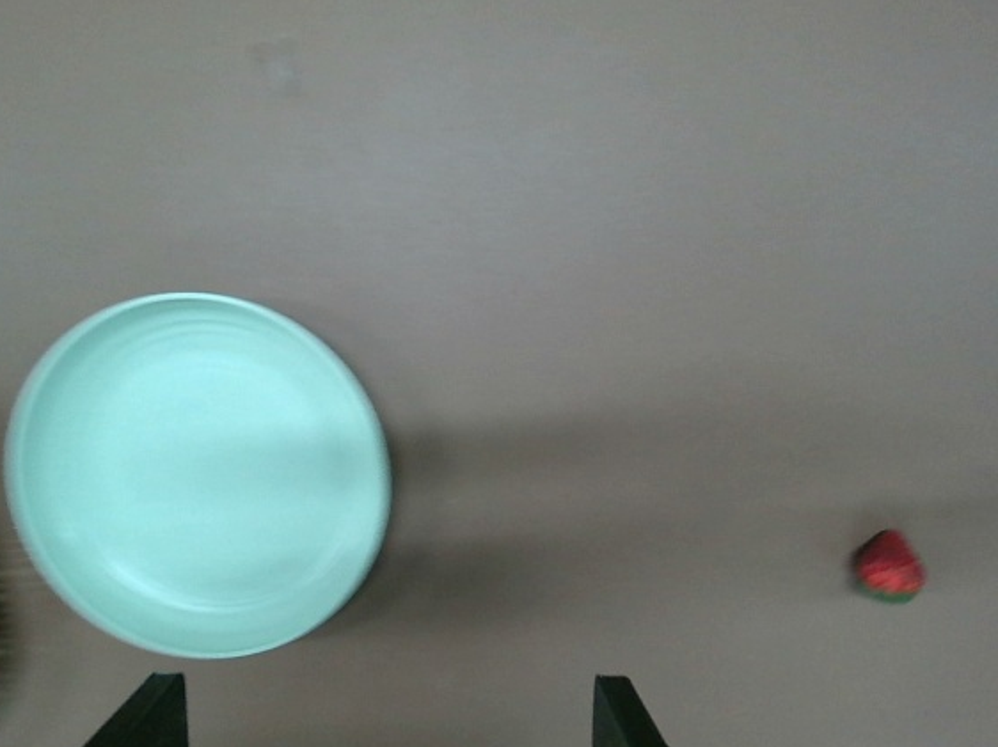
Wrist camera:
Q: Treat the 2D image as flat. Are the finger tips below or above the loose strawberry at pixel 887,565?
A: below
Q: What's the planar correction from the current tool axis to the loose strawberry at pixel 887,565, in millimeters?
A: right: 254 mm, then down: 29 mm
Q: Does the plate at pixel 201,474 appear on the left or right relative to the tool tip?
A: left
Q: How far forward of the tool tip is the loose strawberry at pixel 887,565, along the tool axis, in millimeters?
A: 204 mm
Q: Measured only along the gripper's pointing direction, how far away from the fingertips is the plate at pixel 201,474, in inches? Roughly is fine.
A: 9 in
